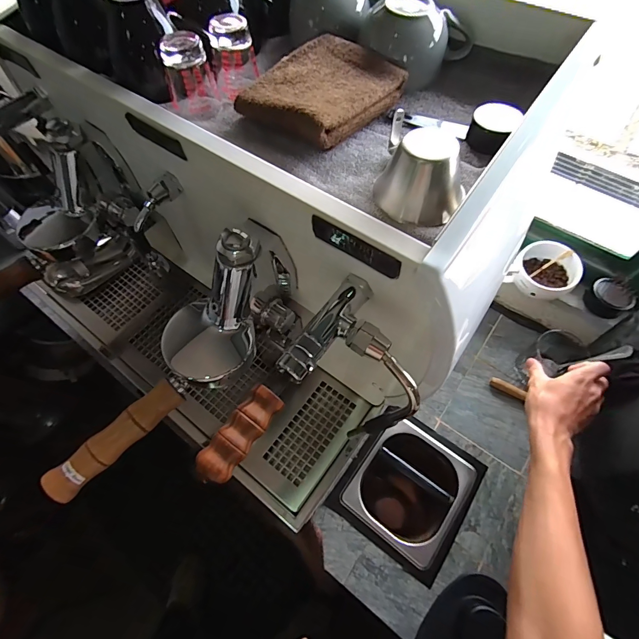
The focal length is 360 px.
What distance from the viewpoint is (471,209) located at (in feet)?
0.839

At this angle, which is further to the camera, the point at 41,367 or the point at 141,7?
the point at 41,367

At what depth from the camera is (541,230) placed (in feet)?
2.162

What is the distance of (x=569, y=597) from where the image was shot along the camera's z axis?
355 millimetres

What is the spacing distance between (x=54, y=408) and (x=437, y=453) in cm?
131.9

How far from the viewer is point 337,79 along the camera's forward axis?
34.5 cm

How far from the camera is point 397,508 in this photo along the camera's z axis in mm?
621

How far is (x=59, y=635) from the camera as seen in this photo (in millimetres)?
1142

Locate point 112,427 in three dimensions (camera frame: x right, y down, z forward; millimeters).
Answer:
(-204, 107, 356)

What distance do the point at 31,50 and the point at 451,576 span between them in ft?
2.799

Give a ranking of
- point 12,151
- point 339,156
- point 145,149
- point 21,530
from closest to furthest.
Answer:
point 339,156
point 145,149
point 12,151
point 21,530

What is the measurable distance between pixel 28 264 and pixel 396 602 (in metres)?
0.679

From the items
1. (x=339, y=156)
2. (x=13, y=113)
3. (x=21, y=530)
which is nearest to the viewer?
(x=339, y=156)

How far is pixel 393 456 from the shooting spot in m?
0.622

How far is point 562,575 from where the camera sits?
14.57 inches

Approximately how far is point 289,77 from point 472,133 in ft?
0.590

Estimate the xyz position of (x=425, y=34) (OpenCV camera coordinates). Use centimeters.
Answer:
(10.6, -28.5, 36.1)

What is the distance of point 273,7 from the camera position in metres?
0.433

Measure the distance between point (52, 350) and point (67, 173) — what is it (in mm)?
1030

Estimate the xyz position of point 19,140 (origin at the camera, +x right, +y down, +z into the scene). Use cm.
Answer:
(-65.8, -39.3, 79.0)

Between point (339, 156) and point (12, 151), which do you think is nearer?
point (339, 156)

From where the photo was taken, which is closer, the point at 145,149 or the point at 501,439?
the point at 145,149

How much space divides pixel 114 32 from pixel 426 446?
0.682 meters
